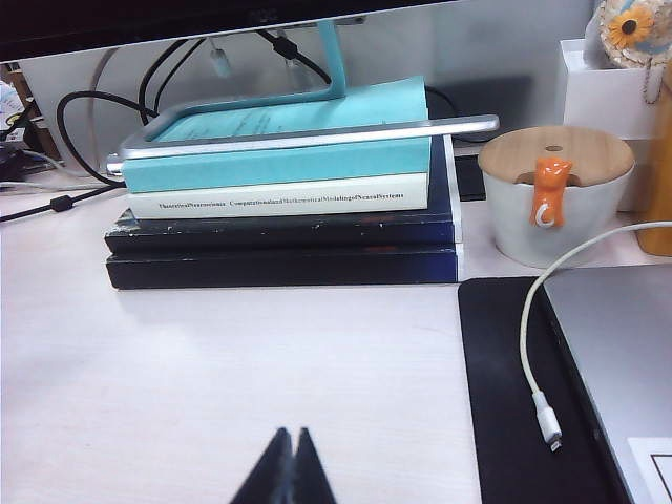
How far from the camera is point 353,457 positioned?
25.3 centimetres

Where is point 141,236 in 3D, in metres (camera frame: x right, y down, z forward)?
(-0.166, -0.011, 0.395)

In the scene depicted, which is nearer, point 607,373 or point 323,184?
point 607,373

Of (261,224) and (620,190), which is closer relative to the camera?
(620,190)

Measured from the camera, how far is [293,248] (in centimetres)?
38.2

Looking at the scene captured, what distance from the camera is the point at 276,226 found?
1.239 feet

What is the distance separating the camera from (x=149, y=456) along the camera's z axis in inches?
10.56

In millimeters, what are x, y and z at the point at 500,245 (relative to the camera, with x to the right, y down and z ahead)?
(128, -4, 388)

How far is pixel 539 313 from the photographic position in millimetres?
317

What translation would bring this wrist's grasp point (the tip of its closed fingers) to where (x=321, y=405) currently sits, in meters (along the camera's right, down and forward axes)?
(-0.003, 0.055, 0.188)

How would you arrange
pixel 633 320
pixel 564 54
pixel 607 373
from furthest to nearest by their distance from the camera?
pixel 564 54 → pixel 633 320 → pixel 607 373

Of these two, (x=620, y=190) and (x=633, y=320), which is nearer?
(x=633, y=320)

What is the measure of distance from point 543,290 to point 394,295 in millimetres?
105

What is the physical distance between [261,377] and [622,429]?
20.1 cm

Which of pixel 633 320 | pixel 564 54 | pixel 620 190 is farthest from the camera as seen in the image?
pixel 564 54

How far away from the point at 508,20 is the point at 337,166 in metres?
0.293

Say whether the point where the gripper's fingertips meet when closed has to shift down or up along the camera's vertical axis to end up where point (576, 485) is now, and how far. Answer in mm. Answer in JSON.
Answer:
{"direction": "down", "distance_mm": 72}

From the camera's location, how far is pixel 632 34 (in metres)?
0.349

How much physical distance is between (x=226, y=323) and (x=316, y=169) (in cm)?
13.9

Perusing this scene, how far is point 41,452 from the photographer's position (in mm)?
279

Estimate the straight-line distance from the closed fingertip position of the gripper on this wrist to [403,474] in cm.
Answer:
16.9

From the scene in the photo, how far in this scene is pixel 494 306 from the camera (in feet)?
1.096

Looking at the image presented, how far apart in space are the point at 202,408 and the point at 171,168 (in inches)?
7.84

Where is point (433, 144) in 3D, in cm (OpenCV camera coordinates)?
(9.0, -10.5, 47.1)

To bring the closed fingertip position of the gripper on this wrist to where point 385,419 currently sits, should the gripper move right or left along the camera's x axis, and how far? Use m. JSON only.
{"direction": "right", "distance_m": 0.034}

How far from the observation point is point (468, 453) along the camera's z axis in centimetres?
24.7

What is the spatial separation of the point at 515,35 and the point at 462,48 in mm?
56
